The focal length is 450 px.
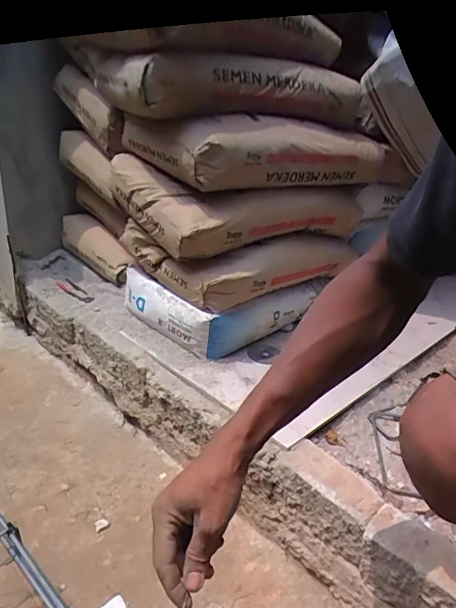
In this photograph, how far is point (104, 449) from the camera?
104.6 cm

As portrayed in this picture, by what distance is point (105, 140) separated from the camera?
1.240 m

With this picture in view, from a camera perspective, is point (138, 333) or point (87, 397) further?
point (87, 397)

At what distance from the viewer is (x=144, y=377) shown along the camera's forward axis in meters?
1.018

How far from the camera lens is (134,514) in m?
0.881

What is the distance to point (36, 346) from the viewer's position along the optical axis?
1.483 metres

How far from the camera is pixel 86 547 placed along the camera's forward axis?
82.1 cm

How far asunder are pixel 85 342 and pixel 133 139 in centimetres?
55.2

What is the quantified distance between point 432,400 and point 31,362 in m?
1.310

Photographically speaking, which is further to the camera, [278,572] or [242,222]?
[242,222]

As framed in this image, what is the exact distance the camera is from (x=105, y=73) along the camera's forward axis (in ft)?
3.147

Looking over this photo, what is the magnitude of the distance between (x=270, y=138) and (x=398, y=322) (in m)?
0.632

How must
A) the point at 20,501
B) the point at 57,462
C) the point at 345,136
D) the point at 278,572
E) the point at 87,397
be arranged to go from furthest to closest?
the point at 87,397, the point at 345,136, the point at 57,462, the point at 20,501, the point at 278,572

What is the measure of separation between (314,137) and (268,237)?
26.0 cm

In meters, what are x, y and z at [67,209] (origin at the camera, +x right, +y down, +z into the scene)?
(-0.532, -0.315, 1.490)

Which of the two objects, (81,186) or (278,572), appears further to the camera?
(81,186)

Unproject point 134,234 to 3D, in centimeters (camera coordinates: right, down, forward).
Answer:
(-22.5, -16.6, 107.8)

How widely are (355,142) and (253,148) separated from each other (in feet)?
1.144

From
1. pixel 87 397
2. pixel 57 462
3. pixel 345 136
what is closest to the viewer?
pixel 57 462

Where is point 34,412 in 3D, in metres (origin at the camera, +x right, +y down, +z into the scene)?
(-0.512, 0.286, 1.183)

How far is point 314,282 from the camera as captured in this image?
47.69 inches

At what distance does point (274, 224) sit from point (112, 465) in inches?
25.94

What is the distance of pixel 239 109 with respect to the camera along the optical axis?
3.097ft
